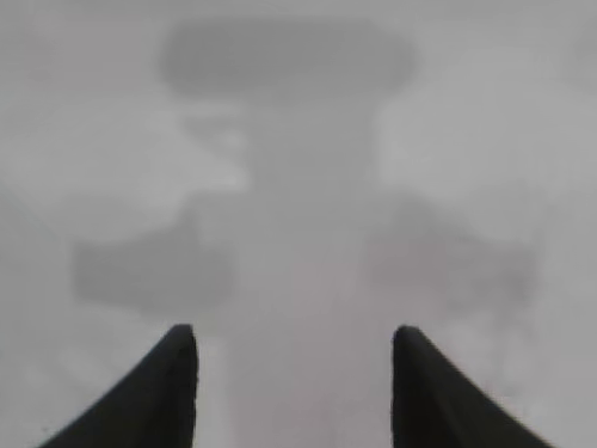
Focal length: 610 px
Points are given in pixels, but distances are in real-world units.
**Question:** Give me the direct distance from the point at [401, 132] to the point at [303, 65].
**Answer:** My estimate is 0.047 metres.

**Question:** Tell me how far it is between the point at [482, 407] and the point at [160, 393].
**Answer:** About 0.048 metres, straight-line.

**Question:** Along the viewing direction, how far away is the point at [160, 393]?
**Answer:** About 0.093 metres.

